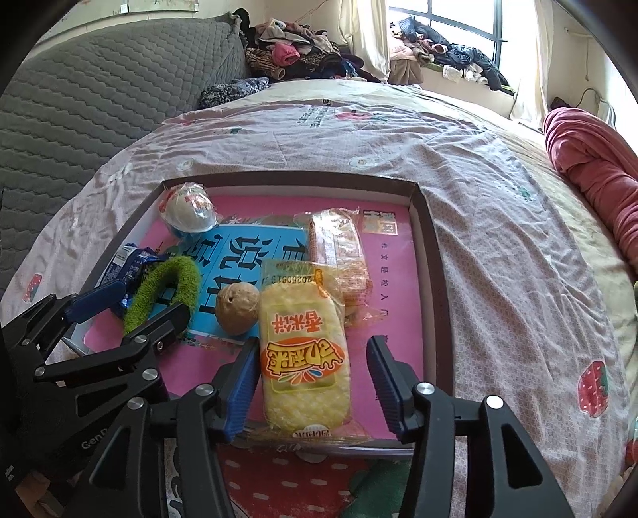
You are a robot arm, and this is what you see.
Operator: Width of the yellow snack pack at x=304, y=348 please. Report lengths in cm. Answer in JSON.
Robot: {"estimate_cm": 3.9}
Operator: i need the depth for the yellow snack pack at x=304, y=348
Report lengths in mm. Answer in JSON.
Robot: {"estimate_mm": 106}
